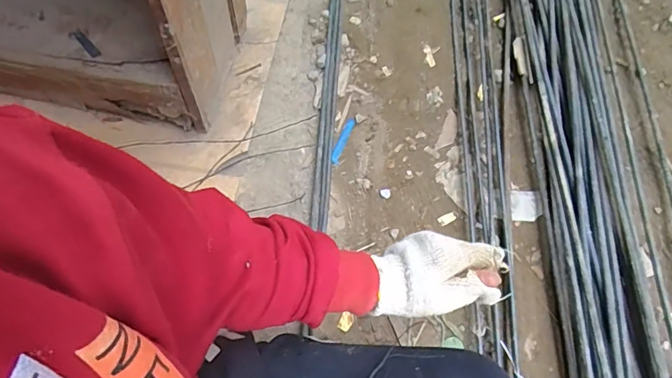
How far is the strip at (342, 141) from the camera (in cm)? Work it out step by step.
Endpoints: (353, 117), (332, 163)
True span ~ 9.0 cm
Span in pixels = sqrt((353 - 332)**2 + (163 - 117)**2) = 51 px
Focal length ~ 460 px
Distance = focal length * true span / span in pixels = 460 * 9.0 / 51 = 81.2 cm
